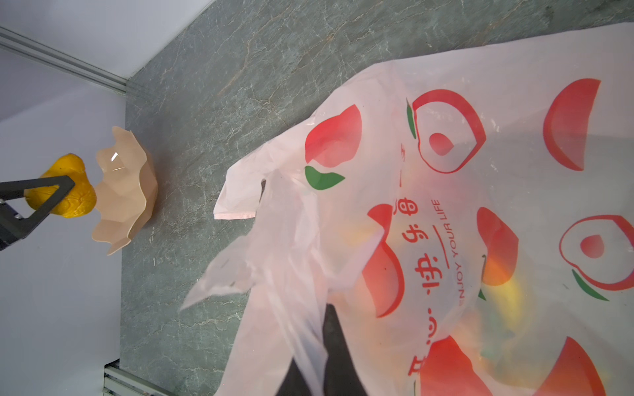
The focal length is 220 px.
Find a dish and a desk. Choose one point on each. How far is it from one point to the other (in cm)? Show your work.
Dish: at (123, 192), depth ≈ 52.9 cm
Desk: at (205, 102), depth ≈ 42.5 cm
Difference across the image ≈ 29.4 cm
Depth difference = 52.9 - 42.5 = 10.4 cm
Distance = √(difference across the image² + depth difference²) = √(29.4² + 10.4²) = 31.2 cm
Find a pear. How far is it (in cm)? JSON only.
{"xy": [69, 202], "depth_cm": 30.2}
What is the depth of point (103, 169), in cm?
52.0
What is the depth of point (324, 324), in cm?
7.3
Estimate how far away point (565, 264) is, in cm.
16.5
